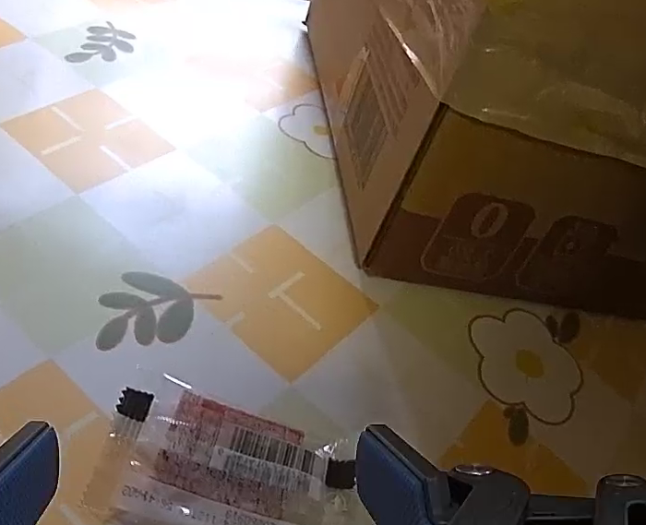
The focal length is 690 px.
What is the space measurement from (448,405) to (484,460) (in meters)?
0.025

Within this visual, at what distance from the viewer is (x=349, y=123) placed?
303mm

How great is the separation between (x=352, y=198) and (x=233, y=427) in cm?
12.1

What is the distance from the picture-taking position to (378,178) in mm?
261

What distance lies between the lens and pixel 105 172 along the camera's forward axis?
0.879 ft

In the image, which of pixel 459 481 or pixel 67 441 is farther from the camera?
pixel 67 441

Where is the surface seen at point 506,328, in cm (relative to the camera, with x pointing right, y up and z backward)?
(7.7, -2.7, -28.2)

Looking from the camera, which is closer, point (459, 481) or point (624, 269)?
point (459, 481)

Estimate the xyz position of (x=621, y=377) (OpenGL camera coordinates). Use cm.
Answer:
(13.6, -5.0, -28.7)

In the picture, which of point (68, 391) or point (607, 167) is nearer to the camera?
point (68, 391)

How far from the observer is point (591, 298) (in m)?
0.297

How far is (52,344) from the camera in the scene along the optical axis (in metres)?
0.207

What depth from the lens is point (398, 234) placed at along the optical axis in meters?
0.256

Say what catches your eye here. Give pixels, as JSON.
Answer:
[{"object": "clear barcode packet", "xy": [229, 476]}]

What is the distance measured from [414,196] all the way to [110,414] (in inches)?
5.02

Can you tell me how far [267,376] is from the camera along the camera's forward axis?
22.8cm

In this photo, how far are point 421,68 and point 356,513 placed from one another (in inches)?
5.81

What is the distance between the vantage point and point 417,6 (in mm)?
237
